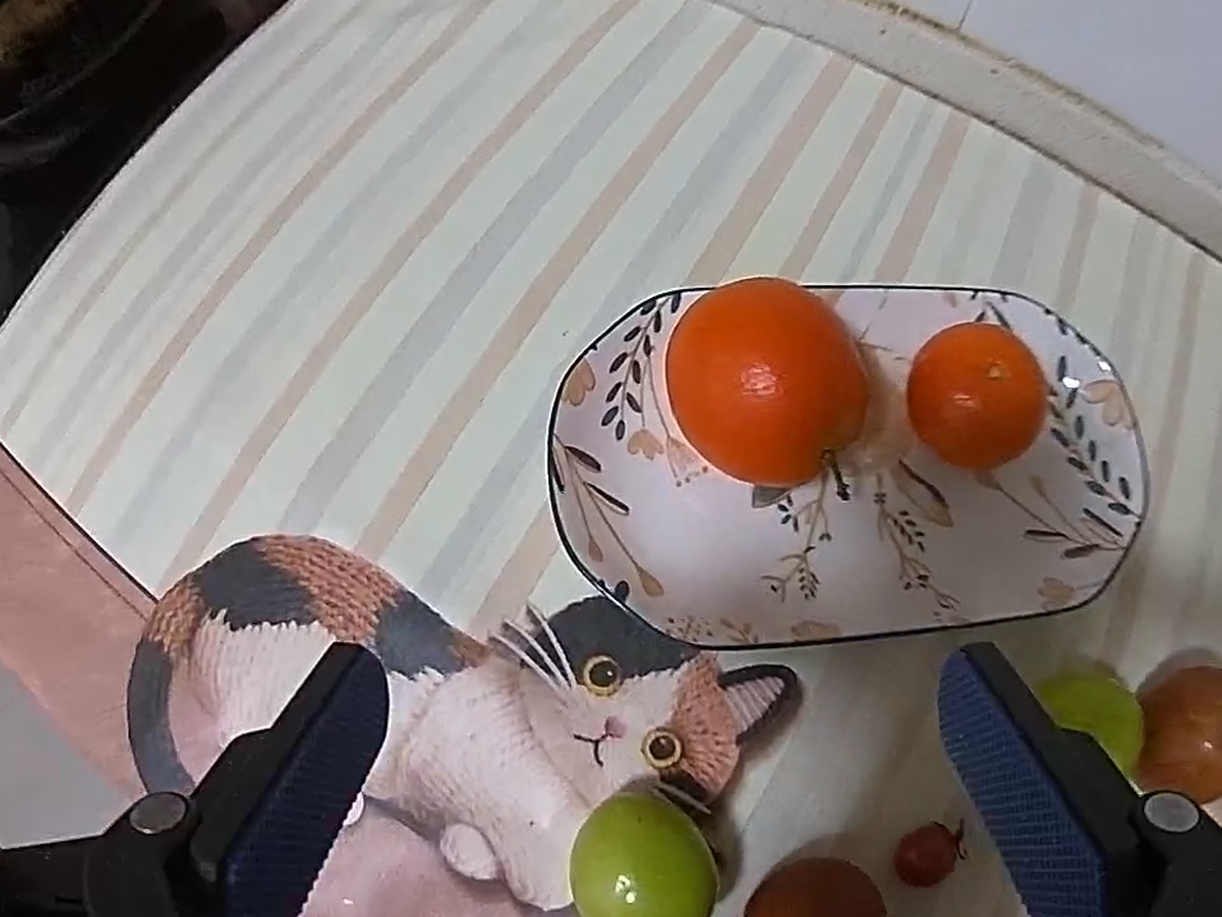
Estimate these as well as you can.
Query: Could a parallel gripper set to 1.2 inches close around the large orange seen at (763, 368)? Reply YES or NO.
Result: NO
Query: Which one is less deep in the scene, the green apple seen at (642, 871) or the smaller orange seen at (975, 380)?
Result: The green apple is the nearer one.
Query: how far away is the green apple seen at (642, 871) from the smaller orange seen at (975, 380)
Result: About 9.0 inches apart.
